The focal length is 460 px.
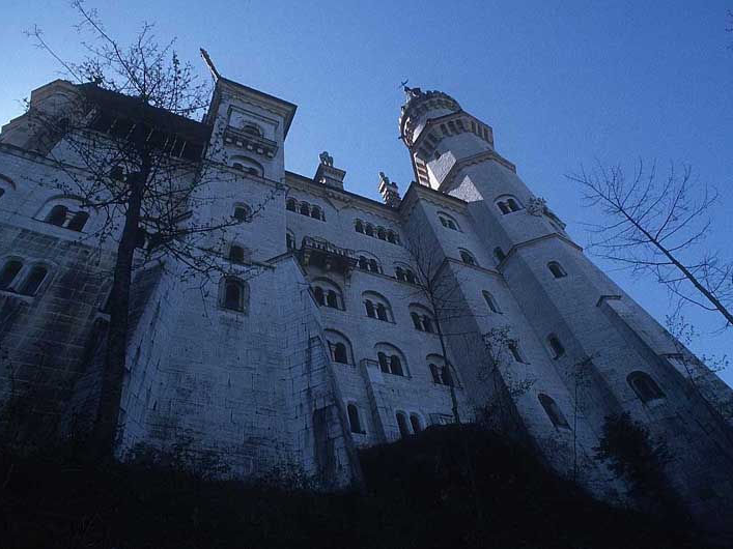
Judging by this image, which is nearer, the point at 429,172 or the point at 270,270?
the point at 270,270

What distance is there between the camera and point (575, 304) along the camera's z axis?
72.8 feet

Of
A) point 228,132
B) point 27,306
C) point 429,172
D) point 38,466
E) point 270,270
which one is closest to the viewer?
point 38,466

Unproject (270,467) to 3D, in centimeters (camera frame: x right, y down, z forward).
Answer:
(-230, 463, 1102)

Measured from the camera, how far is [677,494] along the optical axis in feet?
51.2

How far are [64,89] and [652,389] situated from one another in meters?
32.3

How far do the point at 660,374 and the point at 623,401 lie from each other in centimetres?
178

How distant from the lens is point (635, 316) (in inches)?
807

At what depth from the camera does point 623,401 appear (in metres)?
18.1

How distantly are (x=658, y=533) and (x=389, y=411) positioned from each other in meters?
9.03

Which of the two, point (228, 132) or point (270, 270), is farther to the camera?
point (228, 132)

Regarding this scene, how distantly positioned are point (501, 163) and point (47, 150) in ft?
93.4

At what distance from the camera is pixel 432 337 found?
75.1ft

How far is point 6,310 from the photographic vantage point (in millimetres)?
12433

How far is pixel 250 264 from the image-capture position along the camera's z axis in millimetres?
16910

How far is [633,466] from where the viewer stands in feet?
48.7

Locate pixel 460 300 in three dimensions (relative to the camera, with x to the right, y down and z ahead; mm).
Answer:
(4924, 1374, 23741)

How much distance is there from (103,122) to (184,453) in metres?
19.2

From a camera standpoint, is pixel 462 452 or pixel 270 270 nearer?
pixel 462 452

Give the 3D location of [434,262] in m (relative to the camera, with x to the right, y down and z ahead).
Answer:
(4.25, -0.74, 28.24)

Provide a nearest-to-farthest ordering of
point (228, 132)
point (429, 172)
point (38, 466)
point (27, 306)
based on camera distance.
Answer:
point (38, 466)
point (27, 306)
point (228, 132)
point (429, 172)

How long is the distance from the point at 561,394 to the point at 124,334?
17995 mm

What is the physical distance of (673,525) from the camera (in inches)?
559
